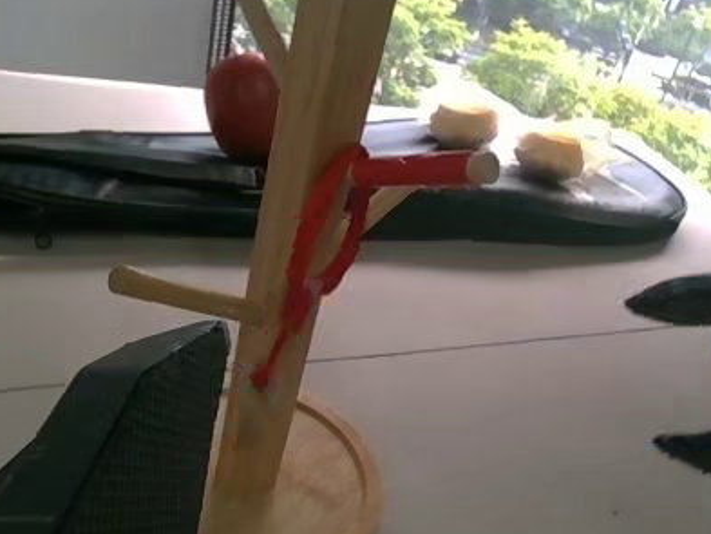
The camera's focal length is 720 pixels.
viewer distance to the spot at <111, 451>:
0.07m.
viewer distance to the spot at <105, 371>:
0.08m.
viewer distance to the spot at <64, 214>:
0.47m.
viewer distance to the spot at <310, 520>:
0.30m.
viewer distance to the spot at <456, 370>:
0.44m.
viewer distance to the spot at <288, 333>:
0.24m.
